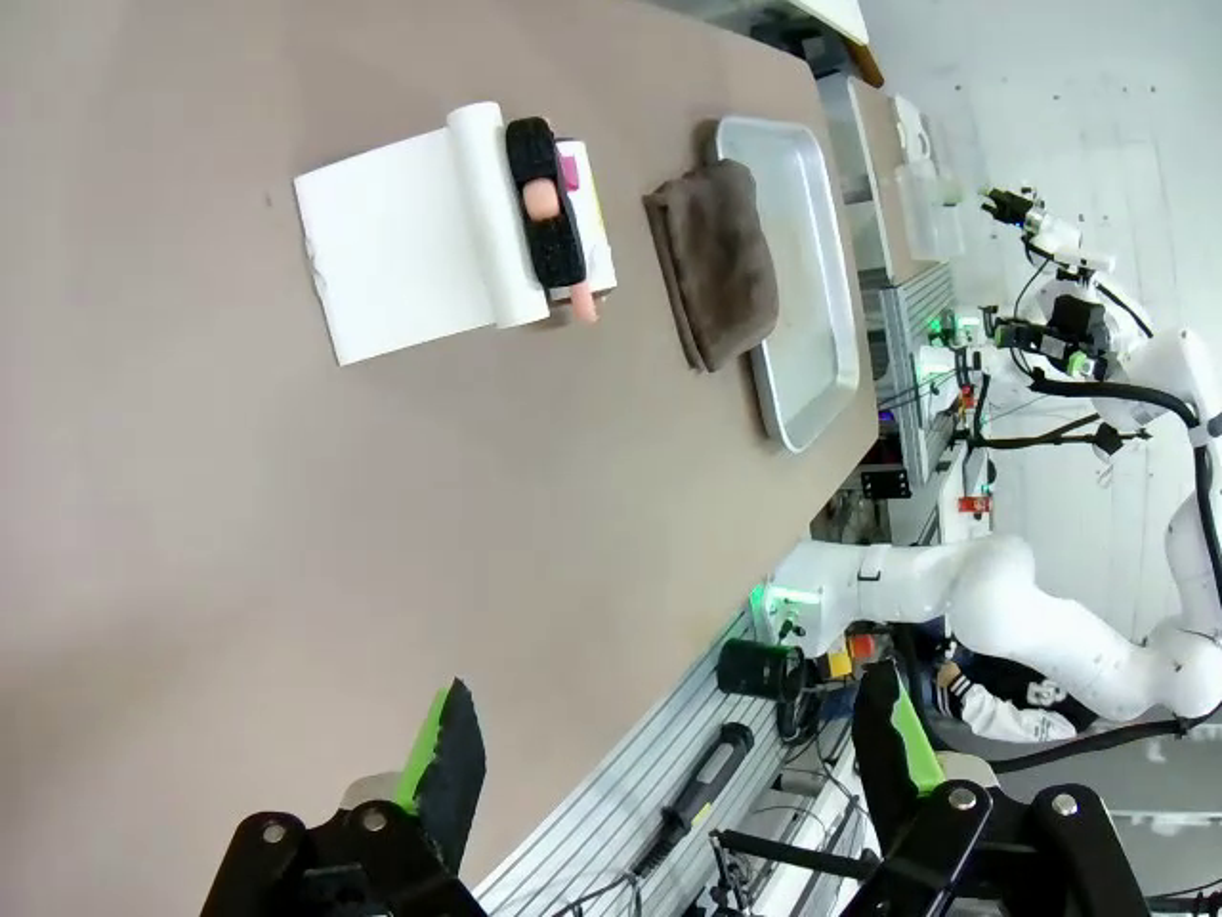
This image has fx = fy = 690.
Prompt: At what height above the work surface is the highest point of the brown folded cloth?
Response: 3.1cm.

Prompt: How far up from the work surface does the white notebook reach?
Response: 9.4cm.

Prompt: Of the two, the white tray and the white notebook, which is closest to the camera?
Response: The white notebook.

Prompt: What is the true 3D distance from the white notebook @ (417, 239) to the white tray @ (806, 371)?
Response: 60.4cm.

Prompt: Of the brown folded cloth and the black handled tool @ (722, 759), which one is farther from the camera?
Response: The black handled tool.

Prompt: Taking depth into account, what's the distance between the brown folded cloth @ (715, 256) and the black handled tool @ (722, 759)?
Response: 65.4cm.

